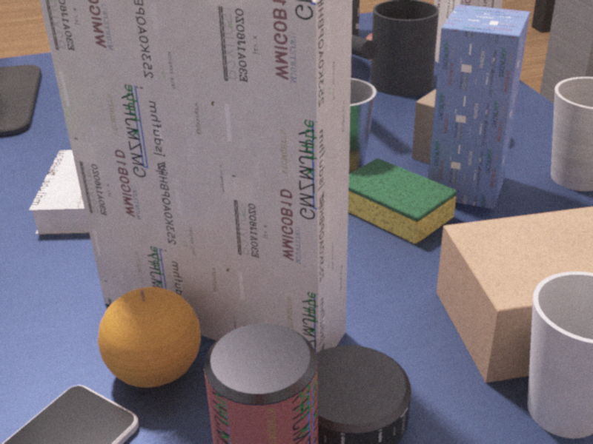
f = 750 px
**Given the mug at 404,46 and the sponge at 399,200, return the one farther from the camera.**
mug

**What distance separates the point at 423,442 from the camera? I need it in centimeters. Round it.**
53

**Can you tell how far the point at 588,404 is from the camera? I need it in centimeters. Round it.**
51

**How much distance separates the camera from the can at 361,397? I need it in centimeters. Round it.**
53

